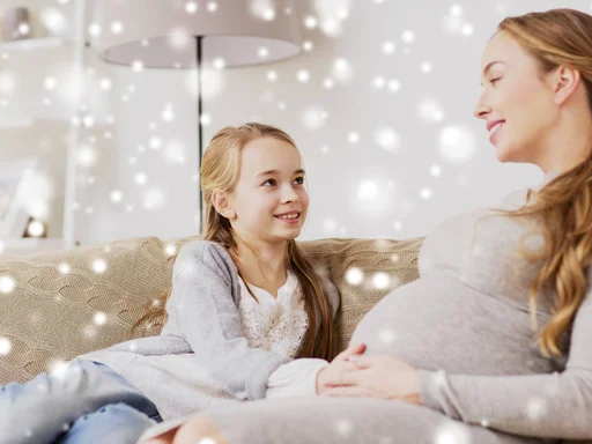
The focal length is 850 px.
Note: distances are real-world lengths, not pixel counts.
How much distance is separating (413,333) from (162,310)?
2.23ft

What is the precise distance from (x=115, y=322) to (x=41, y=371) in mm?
157

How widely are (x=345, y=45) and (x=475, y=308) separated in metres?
1.48

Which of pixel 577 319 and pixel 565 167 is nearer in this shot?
pixel 577 319

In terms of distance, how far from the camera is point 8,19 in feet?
9.49

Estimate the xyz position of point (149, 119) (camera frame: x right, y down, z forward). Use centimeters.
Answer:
(-48, -34, 281)

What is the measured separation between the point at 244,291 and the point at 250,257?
0.10m

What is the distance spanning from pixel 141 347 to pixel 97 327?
6.3 inches

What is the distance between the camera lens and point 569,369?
37.0 inches

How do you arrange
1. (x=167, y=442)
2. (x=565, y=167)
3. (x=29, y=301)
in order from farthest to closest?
(x=29, y=301) > (x=565, y=167) > (x=167, y=442)

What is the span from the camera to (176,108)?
9.08 ft

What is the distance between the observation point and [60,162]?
285 cm

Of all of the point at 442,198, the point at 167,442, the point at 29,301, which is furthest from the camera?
the point at 442,198

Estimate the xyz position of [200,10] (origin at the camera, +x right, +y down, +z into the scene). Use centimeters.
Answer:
(-24, -53, 215)

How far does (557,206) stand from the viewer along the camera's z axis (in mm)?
1052

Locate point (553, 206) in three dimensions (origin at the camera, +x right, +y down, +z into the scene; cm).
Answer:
(32, -2, 105)

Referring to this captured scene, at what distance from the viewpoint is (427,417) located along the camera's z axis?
913 millimetres

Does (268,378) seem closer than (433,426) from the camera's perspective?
No

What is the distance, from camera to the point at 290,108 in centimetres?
249

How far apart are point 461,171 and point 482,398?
4.13 ft

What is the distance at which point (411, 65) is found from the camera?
7.34ft

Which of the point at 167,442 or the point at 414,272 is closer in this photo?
the point at 167,442

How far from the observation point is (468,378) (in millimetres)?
948
